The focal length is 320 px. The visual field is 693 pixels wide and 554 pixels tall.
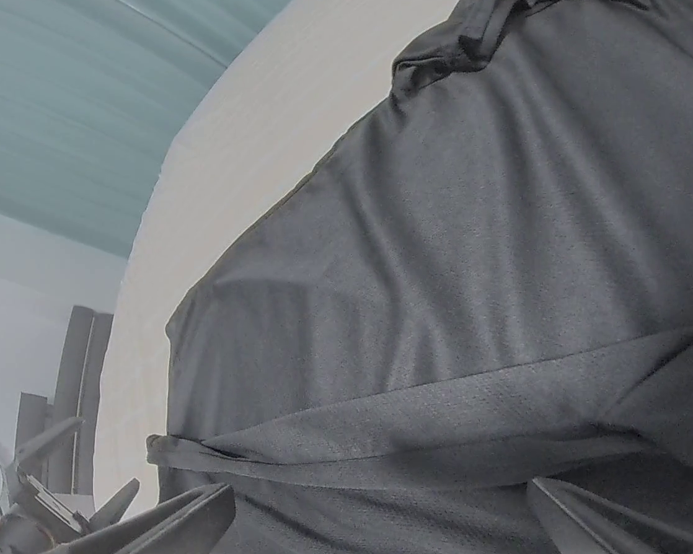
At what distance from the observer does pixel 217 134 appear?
25.99 inches

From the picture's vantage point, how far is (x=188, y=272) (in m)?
0.45

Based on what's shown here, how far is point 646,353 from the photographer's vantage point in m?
0.09

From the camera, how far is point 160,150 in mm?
1673

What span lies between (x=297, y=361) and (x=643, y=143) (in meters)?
0.24

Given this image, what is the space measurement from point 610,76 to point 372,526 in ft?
0.92

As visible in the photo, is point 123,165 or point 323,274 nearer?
point 323,274

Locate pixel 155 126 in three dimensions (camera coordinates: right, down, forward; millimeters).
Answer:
(-1023, -828, 1546)

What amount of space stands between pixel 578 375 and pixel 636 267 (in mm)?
52

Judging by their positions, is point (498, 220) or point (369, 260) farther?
point (369, 260)

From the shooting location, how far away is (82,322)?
5.794 feet

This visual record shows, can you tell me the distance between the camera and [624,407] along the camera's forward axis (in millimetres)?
90

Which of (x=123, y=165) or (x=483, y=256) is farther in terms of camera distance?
(x=123, y=165)

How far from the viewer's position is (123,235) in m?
2.09

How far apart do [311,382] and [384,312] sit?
70 mm

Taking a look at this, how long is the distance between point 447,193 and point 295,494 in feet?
0.69

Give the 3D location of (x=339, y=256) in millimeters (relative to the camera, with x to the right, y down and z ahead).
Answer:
(-4, -14, 224)

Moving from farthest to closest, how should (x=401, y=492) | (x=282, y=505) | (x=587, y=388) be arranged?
(x=282, y=505), (x=401, y=492), (x=587, y=388)

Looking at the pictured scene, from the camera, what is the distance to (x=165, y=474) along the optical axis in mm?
277

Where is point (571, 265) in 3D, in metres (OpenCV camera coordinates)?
(0.098, -0.008, 0.122)

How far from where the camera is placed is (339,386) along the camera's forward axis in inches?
7.35

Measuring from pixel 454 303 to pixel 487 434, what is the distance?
0.07 metres

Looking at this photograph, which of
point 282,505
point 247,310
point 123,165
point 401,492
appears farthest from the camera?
point 123,165
